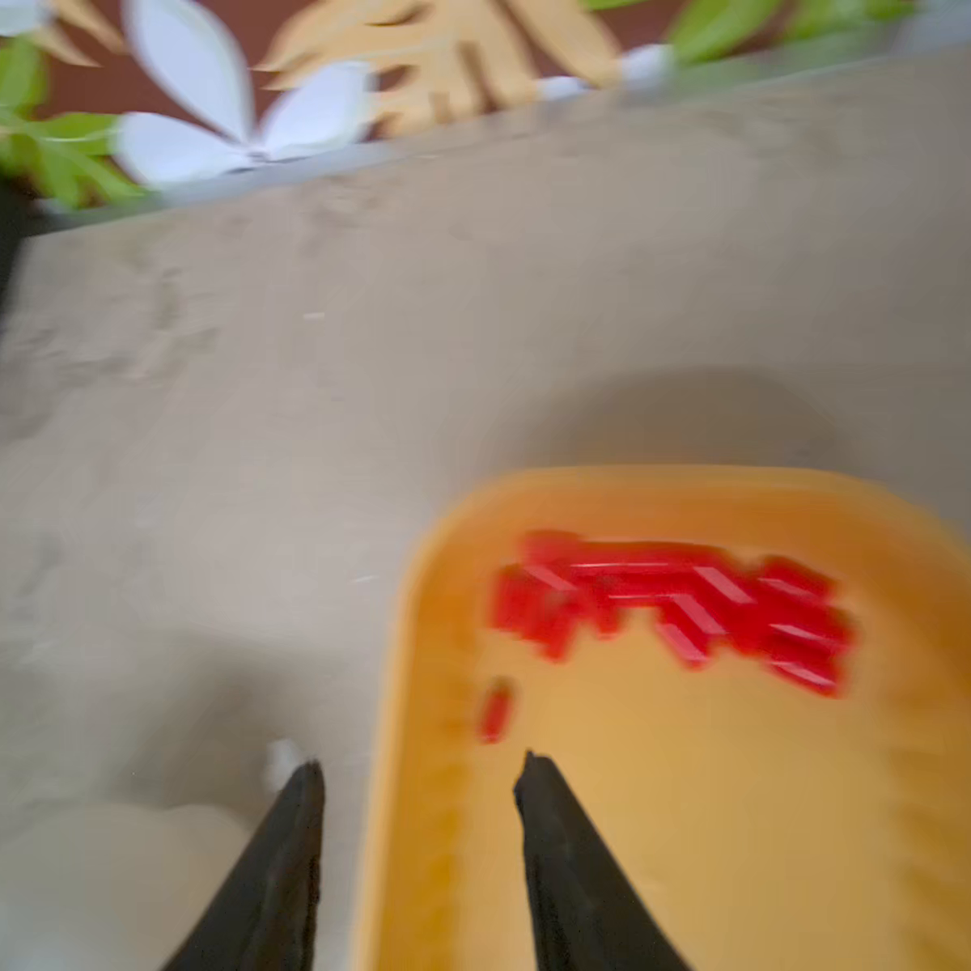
end effector advance needed to reach the yellow tray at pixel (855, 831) (meters): 0.049
the yellow tray lateral offset from the fingertips (meters): 0.139 to the right
